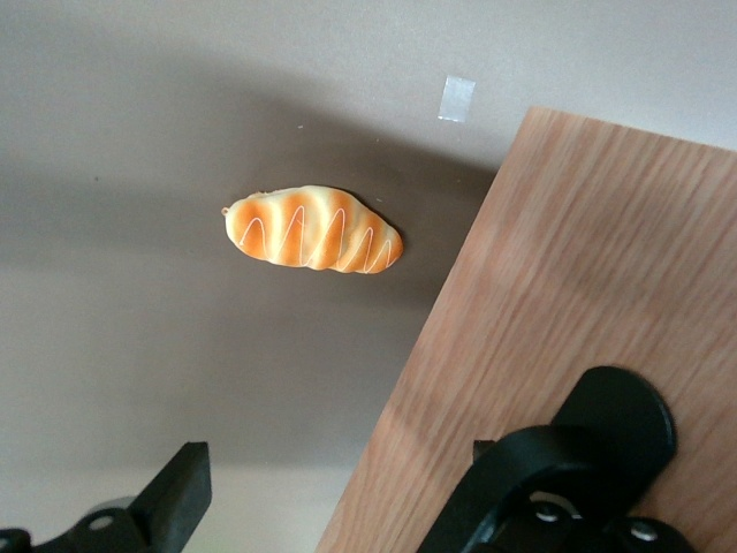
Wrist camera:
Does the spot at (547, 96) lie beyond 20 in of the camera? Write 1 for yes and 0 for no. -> 0
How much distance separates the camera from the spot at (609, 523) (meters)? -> ~0.107 m.
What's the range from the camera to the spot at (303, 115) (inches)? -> ~12.2 in.
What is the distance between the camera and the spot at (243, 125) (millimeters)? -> ~301 mm.
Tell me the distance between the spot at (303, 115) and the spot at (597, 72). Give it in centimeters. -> ~24.2 cm.
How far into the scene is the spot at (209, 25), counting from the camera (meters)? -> ~0.269 m.
